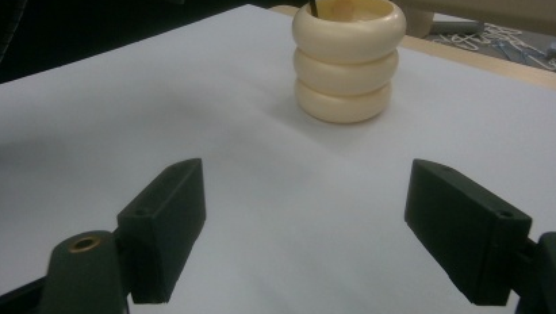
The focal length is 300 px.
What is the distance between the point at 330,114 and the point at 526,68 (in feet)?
1.085

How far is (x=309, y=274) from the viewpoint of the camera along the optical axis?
19.0 centimetres

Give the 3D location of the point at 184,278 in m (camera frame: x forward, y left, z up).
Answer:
(0.193, 0.061, -0.080)

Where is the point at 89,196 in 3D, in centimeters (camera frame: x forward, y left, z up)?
(24.8, 16.0, -3.4)

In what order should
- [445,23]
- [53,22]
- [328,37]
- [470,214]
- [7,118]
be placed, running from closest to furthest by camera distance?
1. [470,214]
2. [328,37]
3. [7,118]
4. [53,22]
5. [445,23]

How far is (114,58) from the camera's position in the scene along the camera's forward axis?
44.2cm

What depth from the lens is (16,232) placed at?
226 mm

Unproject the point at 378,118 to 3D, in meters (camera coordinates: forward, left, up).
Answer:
(0.306, -0.104, 0.040)

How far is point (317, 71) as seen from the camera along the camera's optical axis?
267 mm

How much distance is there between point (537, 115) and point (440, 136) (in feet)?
0.362

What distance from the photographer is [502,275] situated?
0.230 feet

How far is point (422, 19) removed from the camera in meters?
1.500

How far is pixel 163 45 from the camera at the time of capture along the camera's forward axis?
1.542ft

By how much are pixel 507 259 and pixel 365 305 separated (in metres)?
0.124

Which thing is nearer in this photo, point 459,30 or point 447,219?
point 447,219

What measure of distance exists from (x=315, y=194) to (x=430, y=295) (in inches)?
4.02

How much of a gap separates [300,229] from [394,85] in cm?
22.7

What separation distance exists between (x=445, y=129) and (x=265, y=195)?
0.623 feet

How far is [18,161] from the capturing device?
0.931 feet

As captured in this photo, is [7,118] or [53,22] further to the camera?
[53,22]

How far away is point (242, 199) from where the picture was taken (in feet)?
0.781

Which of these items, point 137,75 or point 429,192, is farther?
point 137,75

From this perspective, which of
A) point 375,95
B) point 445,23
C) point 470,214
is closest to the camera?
point 470,214
